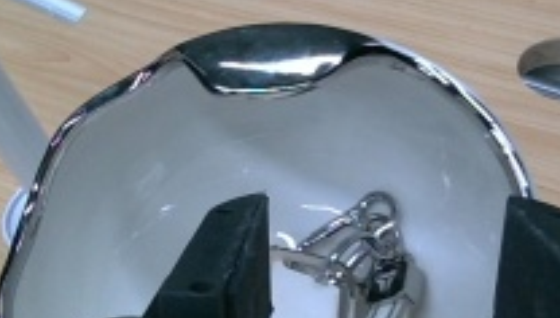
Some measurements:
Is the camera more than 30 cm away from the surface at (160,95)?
no
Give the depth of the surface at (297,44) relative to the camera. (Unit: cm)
approx. 14.2 cm
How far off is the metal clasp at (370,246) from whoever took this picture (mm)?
approx. 189 mm
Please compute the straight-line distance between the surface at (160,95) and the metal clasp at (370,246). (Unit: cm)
approx. 8.0 cm
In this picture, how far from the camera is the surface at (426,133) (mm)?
approx. 159 mm
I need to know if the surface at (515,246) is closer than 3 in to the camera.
no
